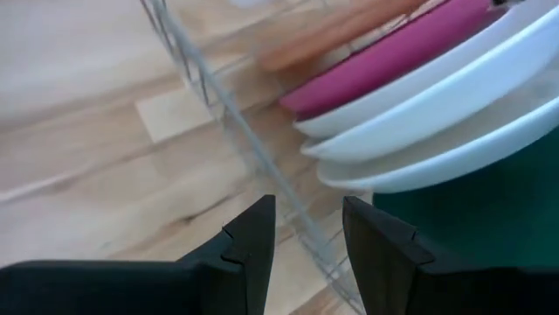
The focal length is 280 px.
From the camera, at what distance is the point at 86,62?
0.264m

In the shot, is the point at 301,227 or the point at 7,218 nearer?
the point at 7,218

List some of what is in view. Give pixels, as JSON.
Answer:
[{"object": "magenta plate", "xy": [384, 65]}, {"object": "rack stand white plates", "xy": [419, 123]}]

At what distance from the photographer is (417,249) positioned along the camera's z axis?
64mm

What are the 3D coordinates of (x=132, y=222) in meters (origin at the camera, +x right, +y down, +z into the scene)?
(-0.138, 0.058, 0.259)

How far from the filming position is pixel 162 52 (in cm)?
29.0

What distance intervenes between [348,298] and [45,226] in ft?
1.015

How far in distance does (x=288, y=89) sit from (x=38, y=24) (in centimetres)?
24.6

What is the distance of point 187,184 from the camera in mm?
281

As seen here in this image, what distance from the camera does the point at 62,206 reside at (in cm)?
24.2

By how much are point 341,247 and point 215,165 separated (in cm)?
17.3

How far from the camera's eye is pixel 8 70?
0.243 metres

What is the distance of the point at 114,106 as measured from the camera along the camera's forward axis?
267 millimetres

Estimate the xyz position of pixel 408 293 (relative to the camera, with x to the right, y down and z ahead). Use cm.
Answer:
(2.7, 2.9, 6.0)

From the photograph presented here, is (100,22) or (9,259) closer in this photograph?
(9,259)

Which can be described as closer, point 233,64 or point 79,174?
point 79,174

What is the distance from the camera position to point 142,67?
281 millimetres

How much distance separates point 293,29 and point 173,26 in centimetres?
14.1
